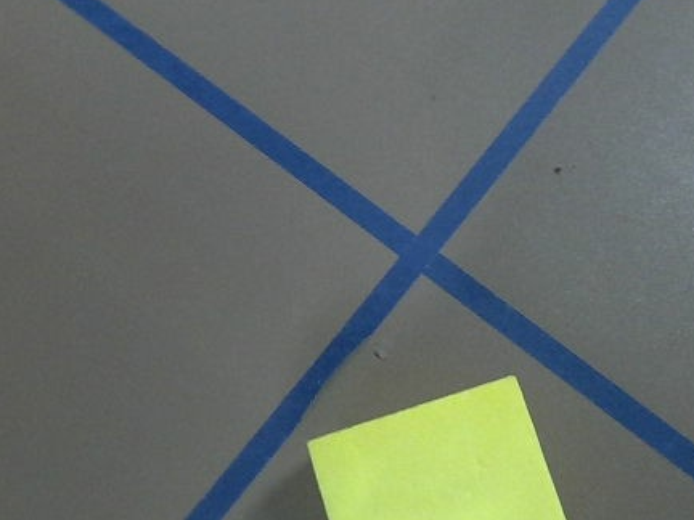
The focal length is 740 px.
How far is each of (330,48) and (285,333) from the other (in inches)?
4.38

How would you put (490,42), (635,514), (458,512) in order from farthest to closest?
1. (490,42)
2. (635,514)
3. (458,512)

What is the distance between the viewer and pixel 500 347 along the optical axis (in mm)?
260

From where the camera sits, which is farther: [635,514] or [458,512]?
[635,514]

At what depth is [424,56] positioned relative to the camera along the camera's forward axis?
0.939 ft

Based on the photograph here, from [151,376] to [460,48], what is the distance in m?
0.168

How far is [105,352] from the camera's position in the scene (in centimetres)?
27.4

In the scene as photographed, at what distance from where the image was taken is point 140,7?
0.993 ft

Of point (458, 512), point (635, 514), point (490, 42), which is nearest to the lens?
point (458, 512)

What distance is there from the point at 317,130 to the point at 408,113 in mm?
35

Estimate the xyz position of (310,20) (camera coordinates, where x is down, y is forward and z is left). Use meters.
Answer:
(-0.093, 0.294, 0.014)

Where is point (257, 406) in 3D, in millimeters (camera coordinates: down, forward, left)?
(52, 264, 31)

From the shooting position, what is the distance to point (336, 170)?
0.280 metres

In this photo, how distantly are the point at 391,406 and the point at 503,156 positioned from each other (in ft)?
0.333

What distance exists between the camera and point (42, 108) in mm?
297

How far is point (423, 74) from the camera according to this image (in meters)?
0.285

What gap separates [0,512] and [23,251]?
0.307 ft

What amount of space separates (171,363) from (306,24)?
13.9 centimetres

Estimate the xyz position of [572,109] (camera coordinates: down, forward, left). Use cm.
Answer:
(-5.7, 27.6, -8.5)

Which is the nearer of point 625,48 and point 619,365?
point 619,365

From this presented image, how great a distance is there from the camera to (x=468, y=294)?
10.43 inches

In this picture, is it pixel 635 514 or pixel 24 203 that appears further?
pixel 24 203

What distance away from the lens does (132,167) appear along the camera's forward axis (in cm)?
28.8
